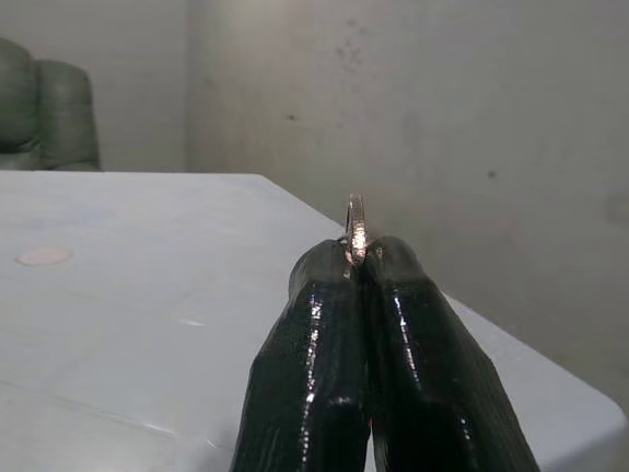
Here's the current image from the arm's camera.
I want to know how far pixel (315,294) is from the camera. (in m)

approximately 0.071 metres

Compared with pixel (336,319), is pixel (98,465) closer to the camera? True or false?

false

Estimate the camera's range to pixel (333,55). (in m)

approximately 0.905 metres

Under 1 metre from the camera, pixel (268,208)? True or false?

true

